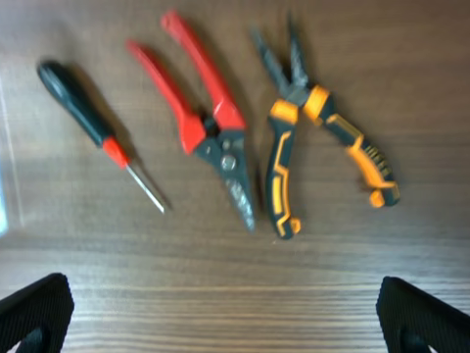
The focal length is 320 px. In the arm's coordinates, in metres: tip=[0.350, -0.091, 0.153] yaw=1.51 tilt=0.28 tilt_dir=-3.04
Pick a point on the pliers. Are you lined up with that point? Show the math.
Pliers: at (211, 135)
Where the gripper would land: (235, 191)
Error right in the picture ≈ -0.018 m
Error up in the picture ≈ 0.042 m
Picture right, in the arm's axes = (cos(yaw), sin(yaw)) = (cos(1.51), sin(1.51)) = (0.061, 0.998)
Picture up, in the arm's axes = (-sin(yaw), cos(yaw)) = (-0.998, 0.061)
Move = error right × picture right + error up × picture up = -0.018 × (0.061, 0.998) + 0.042 × (-0.998, 0.061) = (-0.043, -0.015) m
Target = tip + move = (0.350, -0.091) + (-0.043, -0.015) = (0.307, -0.106) m
Distance to move = √((-0.043)² + (-0.015)²) = 0.046 m
Lined up (within 0.02 m)? 0.046 ≥ 0.02, so no
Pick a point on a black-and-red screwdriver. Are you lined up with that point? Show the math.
Black-and-red screwdriver: at (59, 79)
Where the gripper would land: (235, 191)
Error right in the picture ≈ -0.130 m
Error up in the picture ≈ 0.083 m
Picture right, in the arm's axes = (cos(yaw), sin(yaw)) = (cos(1.51), sin(1.51)) = (0.061, 0.998)
Picture up, in the arm's axes = (-sin(yaw), cos(yaw)) = (-0.998, 0.061)
Move = error right × picture right + error up × picture up = -0.130 × (0.061, 0.998) + 0.083 × (-0.998, 0.061) = (-0.091, -0.125) m
Target = tip + move = (0.350, -0.091) + (-0.091, -0.125) = (0.259, -0.216) m
Distance to move = √((-0.091)² + (-0.125)²) = 0.155 m
Lined up (within 0.02 m)? 0.155 ≥ 0.02, so no
